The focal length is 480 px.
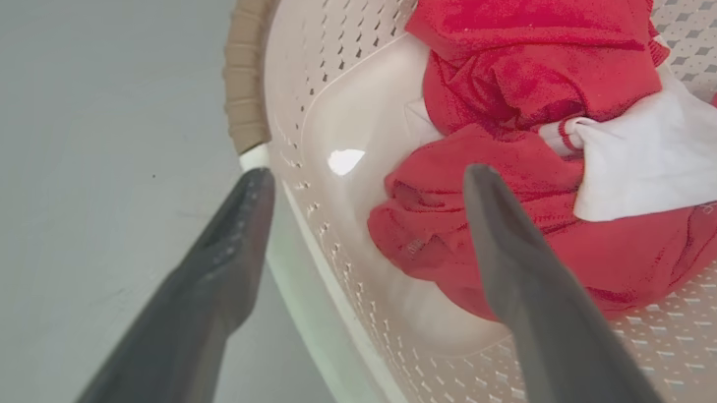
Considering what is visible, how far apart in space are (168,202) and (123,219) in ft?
0.091

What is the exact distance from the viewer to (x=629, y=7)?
10.52 inches

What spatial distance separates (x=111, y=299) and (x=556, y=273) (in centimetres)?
28.9

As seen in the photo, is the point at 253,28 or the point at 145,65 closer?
the point at 253,28

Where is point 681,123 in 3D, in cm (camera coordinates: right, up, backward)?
(18.9, 4.5, -26.7)

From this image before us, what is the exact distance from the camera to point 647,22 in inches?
10.58

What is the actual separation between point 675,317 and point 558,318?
0.237 meters

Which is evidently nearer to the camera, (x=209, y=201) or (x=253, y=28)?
(x=253, y=28)

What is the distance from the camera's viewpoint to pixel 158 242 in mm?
302

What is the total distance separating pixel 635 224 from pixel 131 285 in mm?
290

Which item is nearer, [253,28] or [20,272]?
[253,28]

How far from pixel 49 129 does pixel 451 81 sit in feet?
0.811

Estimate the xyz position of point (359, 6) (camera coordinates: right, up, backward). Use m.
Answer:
(0.001, 0.101, -0.242)

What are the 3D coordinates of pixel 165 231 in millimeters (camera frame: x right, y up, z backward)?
(-116, -18, -302)

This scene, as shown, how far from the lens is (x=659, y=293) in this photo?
10.18 inches

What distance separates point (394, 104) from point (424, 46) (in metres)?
0.042

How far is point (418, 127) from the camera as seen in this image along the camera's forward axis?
0.999ft

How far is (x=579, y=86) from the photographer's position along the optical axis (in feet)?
0.829

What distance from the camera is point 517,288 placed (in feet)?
0.253

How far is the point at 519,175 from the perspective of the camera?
25.7cm

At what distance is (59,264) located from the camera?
0.297 metres
